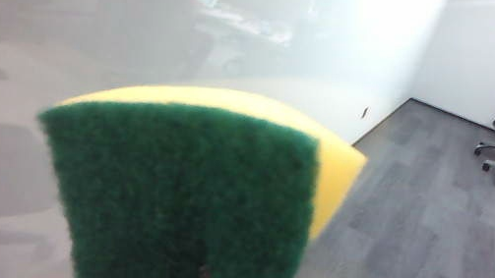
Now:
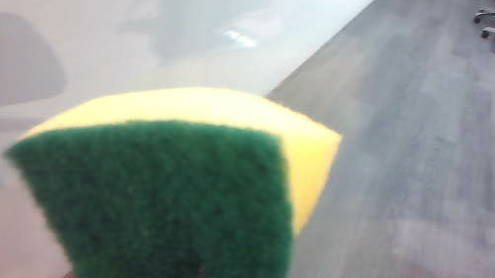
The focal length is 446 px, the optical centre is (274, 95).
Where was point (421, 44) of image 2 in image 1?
[422, 173]
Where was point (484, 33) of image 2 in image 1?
[485, 166]
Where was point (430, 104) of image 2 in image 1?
[432, 237]
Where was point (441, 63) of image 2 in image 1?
[442, 193]
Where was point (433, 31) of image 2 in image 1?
[434, 161]
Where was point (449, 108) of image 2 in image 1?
[451, 242]
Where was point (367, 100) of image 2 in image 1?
[366, 229]
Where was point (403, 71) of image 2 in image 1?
[404, 200]
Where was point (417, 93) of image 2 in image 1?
[418, 224]
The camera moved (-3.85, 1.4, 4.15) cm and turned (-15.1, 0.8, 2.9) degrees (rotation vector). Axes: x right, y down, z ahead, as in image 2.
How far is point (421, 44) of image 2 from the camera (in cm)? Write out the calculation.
Same point in image 1: (422, 173)
Lens distortion: small
Corrected for the turn = (422, 173) rotated by (15.1, -0.8, -2.9) degrees = (415, 47)
Parallax in x = 415 - 421 = -6 px, too small to triangulate
Depth ~ 350.9 cm
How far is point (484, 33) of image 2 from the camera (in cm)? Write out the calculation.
Same point in image 1: (485, 166)
Lens distortion: small
Corrected for the turn = (485, 166) rotated by (15.1, -0.8, -2.9) degrees = (477, 37)
Parallax in x = 477 - 484 = -7 px, too small to triangulate
Depth ~ 411.7 cm
